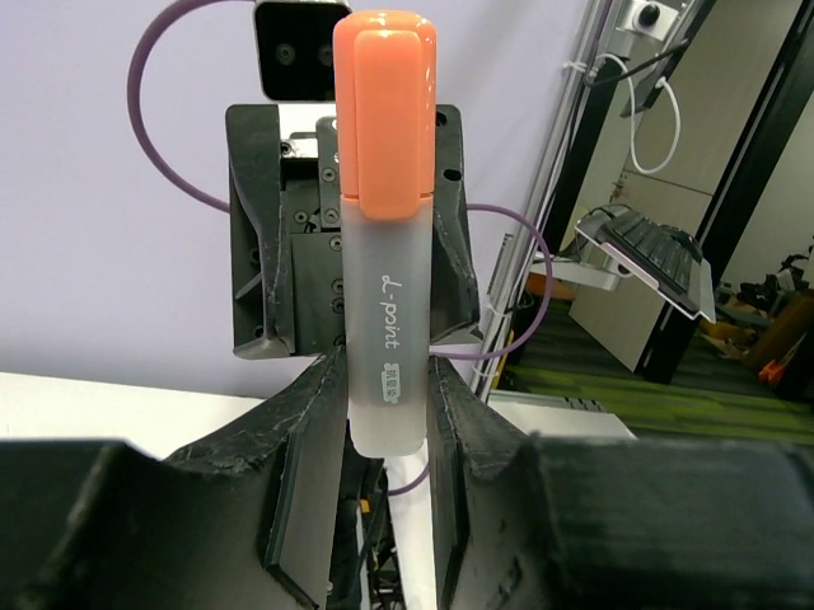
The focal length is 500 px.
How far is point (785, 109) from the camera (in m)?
2.573
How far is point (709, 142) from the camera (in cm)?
279.4
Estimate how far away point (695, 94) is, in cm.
288.1
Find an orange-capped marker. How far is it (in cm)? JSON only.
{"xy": [383, 47], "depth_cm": 10.3}
